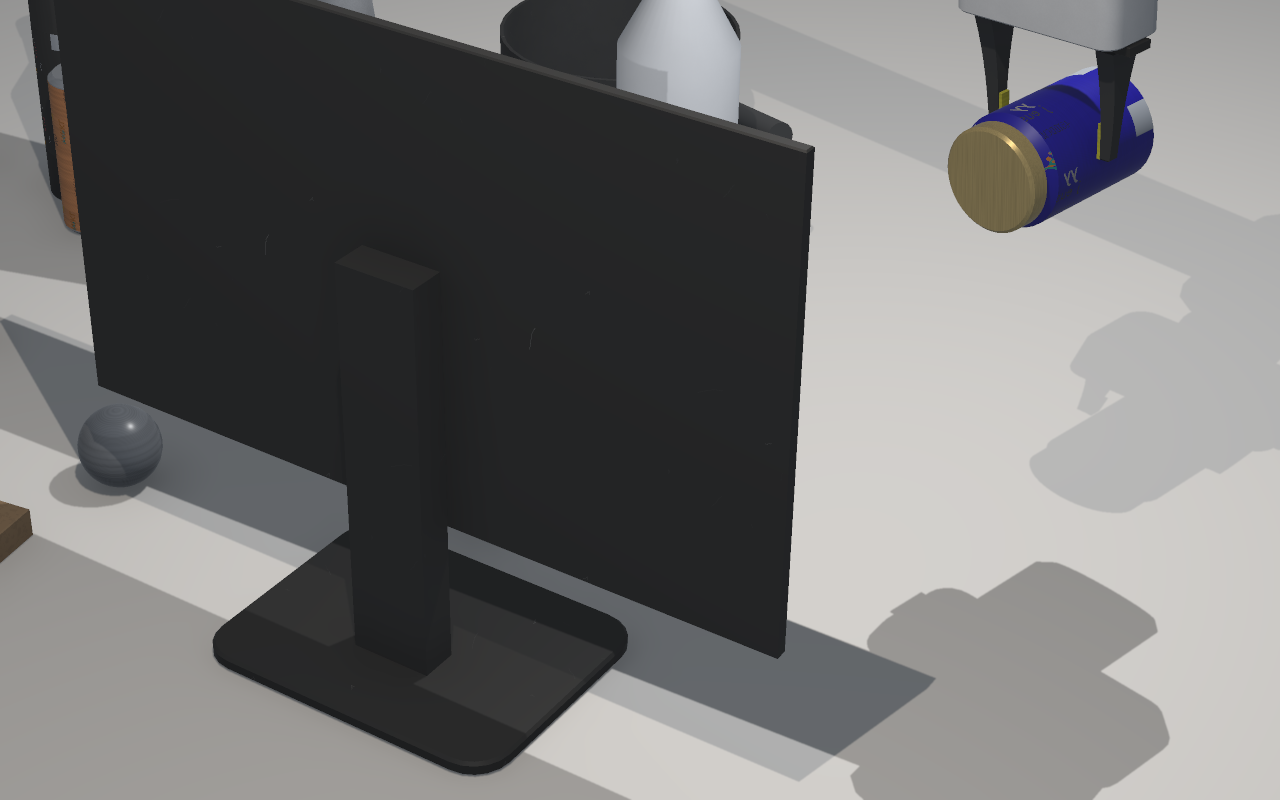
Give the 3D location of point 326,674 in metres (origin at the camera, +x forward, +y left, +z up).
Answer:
(1.529, 0.191, -0.167)

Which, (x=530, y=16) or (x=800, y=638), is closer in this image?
(x=800, y=638)

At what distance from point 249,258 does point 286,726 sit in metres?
0.280

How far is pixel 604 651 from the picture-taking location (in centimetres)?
155.3

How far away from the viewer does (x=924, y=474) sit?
174.2 cm

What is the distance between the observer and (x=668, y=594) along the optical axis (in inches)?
55.92

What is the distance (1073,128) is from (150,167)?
0.545m

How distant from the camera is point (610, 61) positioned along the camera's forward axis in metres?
2.207

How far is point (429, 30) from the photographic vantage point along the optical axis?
236.0 centimetres

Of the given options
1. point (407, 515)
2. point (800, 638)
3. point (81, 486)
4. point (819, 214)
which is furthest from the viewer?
point (819, 214)

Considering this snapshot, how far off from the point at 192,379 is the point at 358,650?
0.651 ft

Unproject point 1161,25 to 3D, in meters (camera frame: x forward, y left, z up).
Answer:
(2.398, -0.497, 0.357)

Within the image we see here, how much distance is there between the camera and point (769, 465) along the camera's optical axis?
1334 mm

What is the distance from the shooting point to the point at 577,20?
7.150 feet

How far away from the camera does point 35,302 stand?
1.921m

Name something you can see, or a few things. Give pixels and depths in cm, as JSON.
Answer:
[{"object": "monitor", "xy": [449, 342], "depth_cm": 142.7}]

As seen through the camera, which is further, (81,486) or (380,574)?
(81,486)

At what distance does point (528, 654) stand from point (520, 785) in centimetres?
11.0
